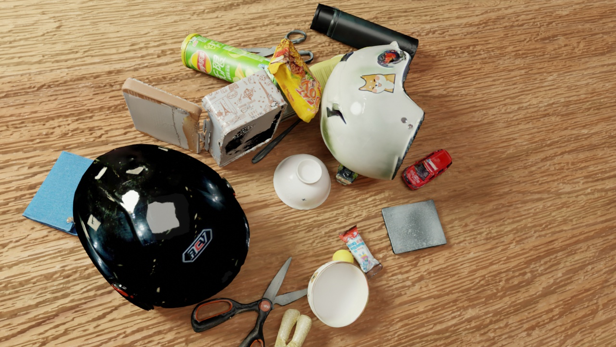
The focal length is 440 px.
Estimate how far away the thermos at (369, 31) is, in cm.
101.5
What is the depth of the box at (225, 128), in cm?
79.4
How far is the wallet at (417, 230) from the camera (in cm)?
89.8
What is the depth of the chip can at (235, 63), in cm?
87.2
